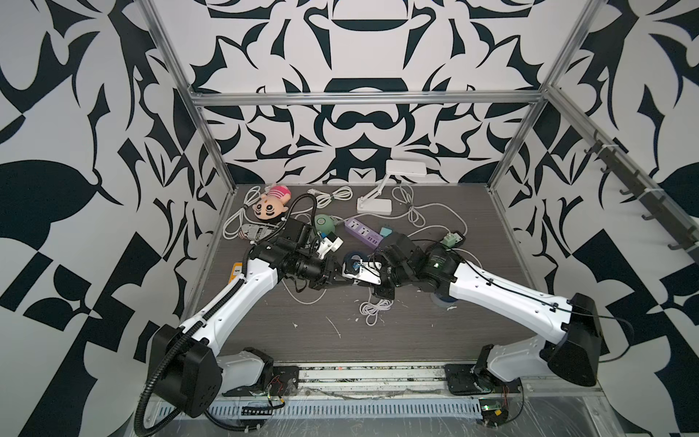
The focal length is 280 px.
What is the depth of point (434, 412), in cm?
71.3
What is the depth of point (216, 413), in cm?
71.0
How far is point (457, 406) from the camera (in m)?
0.72
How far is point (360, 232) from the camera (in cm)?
103.3
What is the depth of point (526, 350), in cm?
54.1
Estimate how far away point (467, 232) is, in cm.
105.9
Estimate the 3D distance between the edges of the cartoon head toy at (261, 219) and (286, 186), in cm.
17.4
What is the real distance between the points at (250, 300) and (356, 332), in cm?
44.1
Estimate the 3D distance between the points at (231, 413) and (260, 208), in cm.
62.5
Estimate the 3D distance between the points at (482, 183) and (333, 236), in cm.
85.8
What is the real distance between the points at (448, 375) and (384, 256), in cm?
44.2
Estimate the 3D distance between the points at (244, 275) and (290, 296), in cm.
43.3
